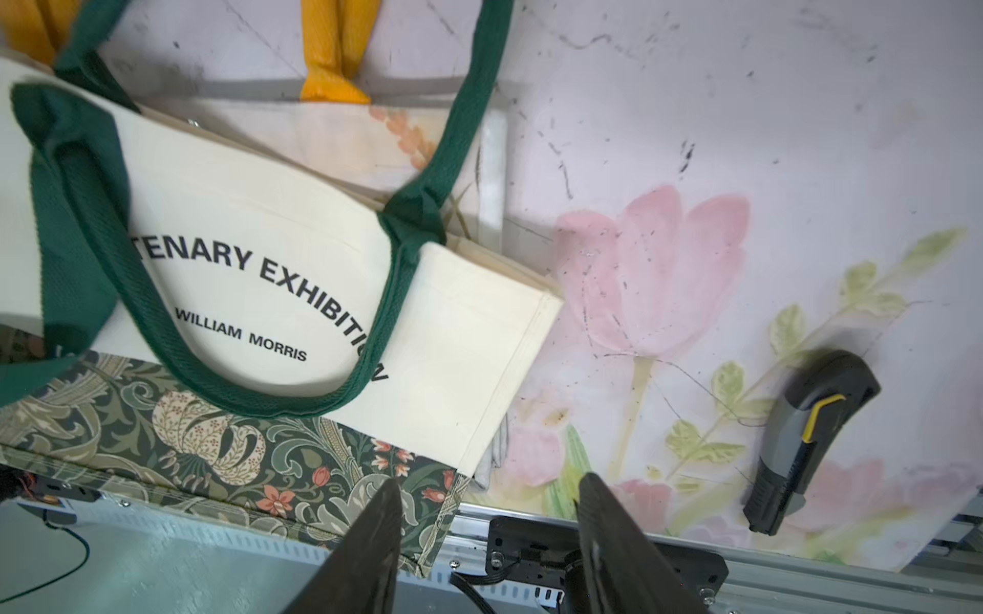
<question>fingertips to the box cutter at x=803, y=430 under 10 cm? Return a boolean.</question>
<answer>False</answer>
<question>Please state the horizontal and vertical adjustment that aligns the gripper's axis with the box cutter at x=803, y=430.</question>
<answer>Right: 18.8 cm, down: 6.9 cm</answer>
